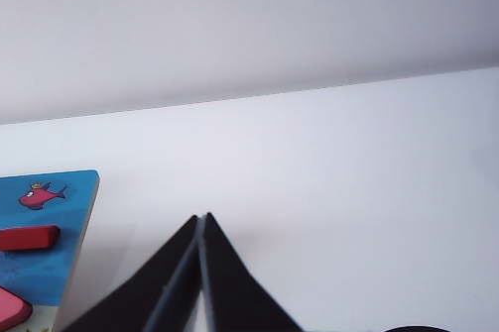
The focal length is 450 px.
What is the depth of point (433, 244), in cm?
27.1
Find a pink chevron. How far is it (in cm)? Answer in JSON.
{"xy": [12, 309], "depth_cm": 21.5}
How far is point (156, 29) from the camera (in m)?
0.520
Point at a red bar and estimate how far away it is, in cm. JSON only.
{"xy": [27, 237], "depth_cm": 24.5}
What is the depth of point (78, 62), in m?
0.544
